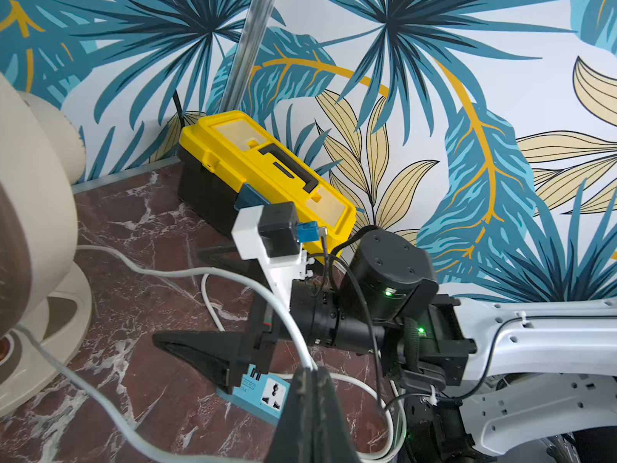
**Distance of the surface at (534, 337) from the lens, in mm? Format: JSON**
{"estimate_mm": 239}

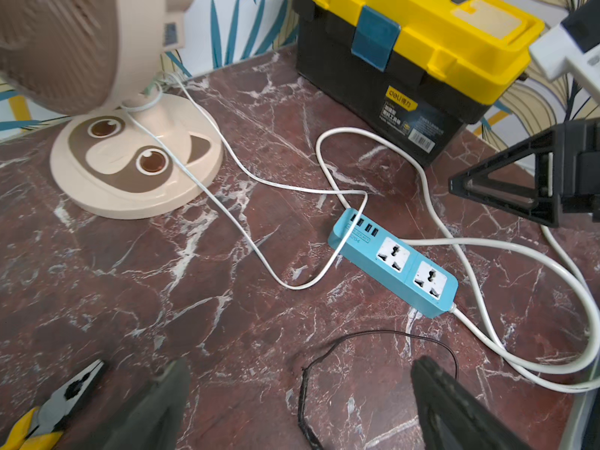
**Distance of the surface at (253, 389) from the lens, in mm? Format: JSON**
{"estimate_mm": 252}

